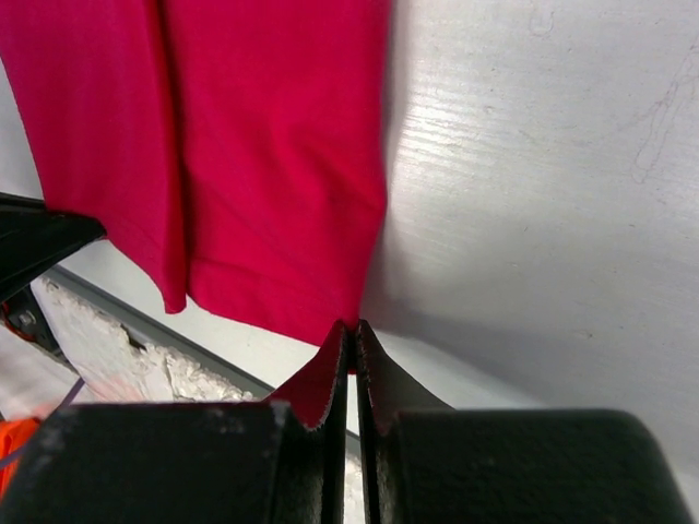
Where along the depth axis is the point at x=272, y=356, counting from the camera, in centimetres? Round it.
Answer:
21 cm
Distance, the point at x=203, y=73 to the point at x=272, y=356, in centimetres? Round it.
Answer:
13 cm
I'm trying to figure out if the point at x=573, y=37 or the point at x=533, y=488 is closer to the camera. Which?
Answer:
the point at x=533, y=488
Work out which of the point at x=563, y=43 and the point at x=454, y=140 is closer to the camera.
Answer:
the point at x=563, y=43
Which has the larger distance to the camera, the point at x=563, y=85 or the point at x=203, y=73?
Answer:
the point at x=203, y=73
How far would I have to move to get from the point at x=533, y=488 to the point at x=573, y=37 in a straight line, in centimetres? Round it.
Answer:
9 cm
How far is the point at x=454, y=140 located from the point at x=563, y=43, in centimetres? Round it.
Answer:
3 cm
